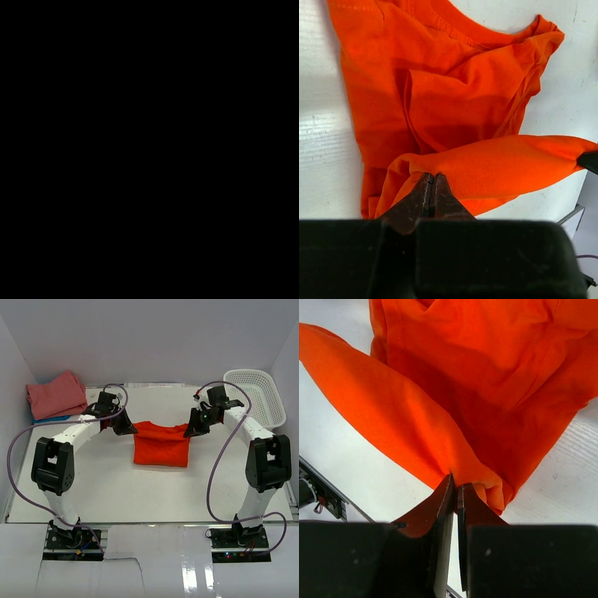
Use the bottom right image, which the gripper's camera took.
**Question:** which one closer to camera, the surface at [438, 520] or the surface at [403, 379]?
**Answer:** The surface at [438, 520] is nearer.

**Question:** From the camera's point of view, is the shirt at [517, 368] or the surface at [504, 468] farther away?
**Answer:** It's the surface at [504, 468].

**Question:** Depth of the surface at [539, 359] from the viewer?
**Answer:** About 17.8 cm from the camera.

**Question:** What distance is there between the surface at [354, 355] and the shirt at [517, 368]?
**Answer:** Estimated: 12.7 cm.

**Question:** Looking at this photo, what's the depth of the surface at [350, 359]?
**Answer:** Roughly 19.1 cm from the viewpoint.

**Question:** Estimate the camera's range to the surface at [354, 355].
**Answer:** It's roughly 19.2 cm from the lens.

